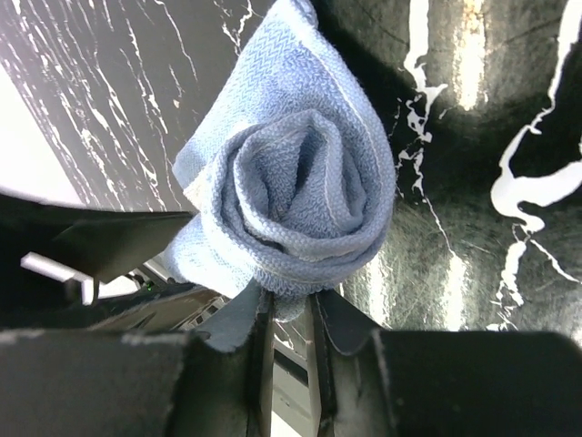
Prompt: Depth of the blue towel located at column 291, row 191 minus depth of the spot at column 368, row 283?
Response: about -0.059 m

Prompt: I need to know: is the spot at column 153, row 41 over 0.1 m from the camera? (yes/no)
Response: yes

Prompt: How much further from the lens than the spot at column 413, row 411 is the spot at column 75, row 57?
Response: about 0.263 m

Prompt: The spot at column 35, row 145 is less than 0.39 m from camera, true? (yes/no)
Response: no

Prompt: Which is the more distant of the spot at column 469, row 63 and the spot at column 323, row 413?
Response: the spot at column 469, row 63

